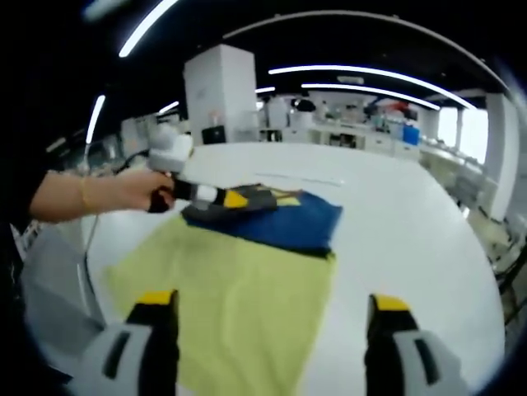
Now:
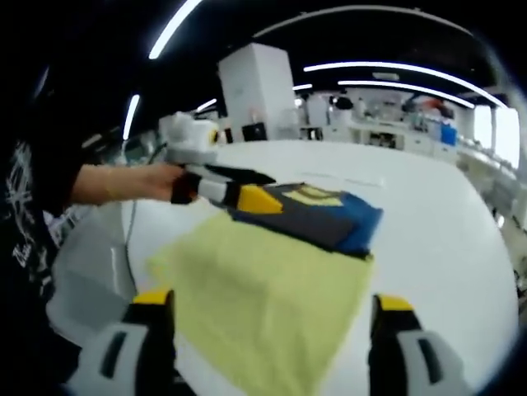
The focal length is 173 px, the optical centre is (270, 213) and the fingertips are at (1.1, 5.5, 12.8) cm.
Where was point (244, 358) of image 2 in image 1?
[212, 368]
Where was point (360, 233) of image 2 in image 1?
[320, 232]
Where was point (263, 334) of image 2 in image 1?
[228, 342]
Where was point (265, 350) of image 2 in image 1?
[232, 358]
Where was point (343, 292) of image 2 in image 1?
[306, 293]
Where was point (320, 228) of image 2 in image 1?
[278, 228]
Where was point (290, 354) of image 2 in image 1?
[258, 361]
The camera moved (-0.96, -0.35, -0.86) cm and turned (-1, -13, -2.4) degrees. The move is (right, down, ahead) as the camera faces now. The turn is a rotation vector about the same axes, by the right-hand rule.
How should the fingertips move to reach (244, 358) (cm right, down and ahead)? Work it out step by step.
Same point in image 1: (212, 368)
Lens distortion: too large to triangulate
Depth by eye: about 13.8 cm
Right of the camera: about -2.7 cm
Down from the camera: about 15.7 cm
Offset = (right, down, depth) - fingertips = (-2.7, 15.7, 13.8) - (1.1, 5.5, 12.8) = (-3.8, 10.2, 1.0) cm
If I closed now, would that point be between the fingertips? no
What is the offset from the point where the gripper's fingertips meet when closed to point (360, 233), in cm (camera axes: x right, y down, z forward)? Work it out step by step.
Same point in image 1: (320, 232)
Lens distortion: small
Without the rotation = (320, 232) rotated by (1, 13, 2.4) degrees = (365, 234)
Disparity in x = 365 - 360 = 5 px, too small to triangulate
Depth by eye: about 26.7 cm
Right of the camera: about 15.4 cm
Down from the camera: about 3.4 cm
Offset = (right, down, depth) - fingertips = (15.4, 3.4, 26.7) - (1.1, 5.5, 12.8) = (14.3, -2.1, 13.9) cm
If I closed now, would that point be between the fingertips? no
